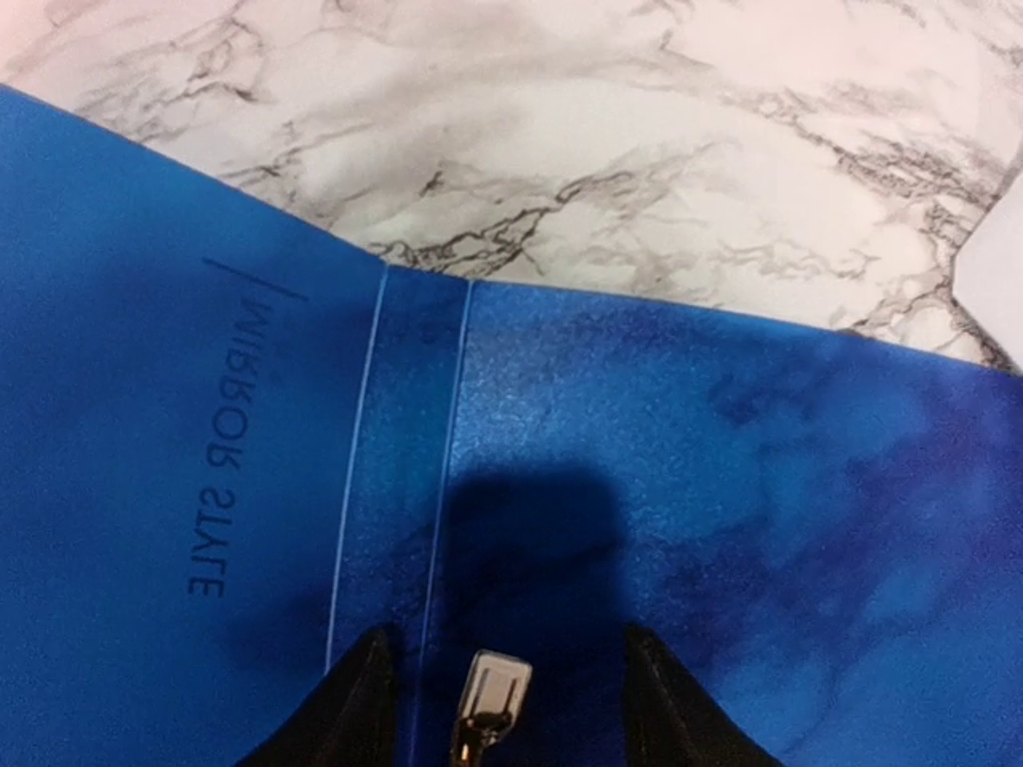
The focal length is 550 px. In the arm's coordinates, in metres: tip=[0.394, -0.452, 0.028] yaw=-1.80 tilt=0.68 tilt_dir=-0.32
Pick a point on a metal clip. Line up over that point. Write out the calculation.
Metal clip: at (499, 678)
Where the gripper would land: (508, 657)
Gap right in the picture ≈ -0.002 m
Gap up in the picture ≈ -0.001 m
Picture right, in the arm's axes = (cos(yaw), sin(yaw)) = (cos(-1.80), sin(-1.80)) = (-0.227, -0.974)
Picture up, in the arm's axes = (-sin(yaw), cos(yaw)) = (0.974, -0.227)
Move = gap right × picture right + gap up × picture up = -0.002 × (-0.227, -0.974) + (-0.001) × (0.974, -0.227) = (-0.001, 0.002) m
New position = tip + move = (0.394, -0.452) + (-0.001, 0.002) = (0.393, -0.450) m
Length of the move = √((-0.001)² + 0.002²) = 0.002 m
Lined up to begin with (within 0.02 m)? 0.002 < 0.02, so yes
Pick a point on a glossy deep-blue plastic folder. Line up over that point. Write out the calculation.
Glossy deep-blue plastic folder: at (417, 472)
Where the gripper would land: (508, 657)
Gap right in the picture ≈ -0.018 m
Gap up in the picture ≈ 0.036 m
Picture right, in the arm's axes = (cos(yaw), sin(yaw)) = (cos(-1.80), sin(-1.80)) = (-0.227, -0.974)
Picture up, in the arm's axes = (-sin(yaw), cos(yaw)) = (0.974, -0.227)
Move = gap right × picture right + gap up × picture up = -0.018 × (-0.227, -0.974) + 0.036 × (0.974, -0.227) = (0.039, 0.009) m
New position = tip + move = (0.394, -0.452) + (0.039, 0.009) = (0.433, -0.443) m
Length of the move = √(0.039² + 0.009²) = 0.040 m
Lined up to begin with (within 0.02 m)? 0.040 ≥ 0.02, so no
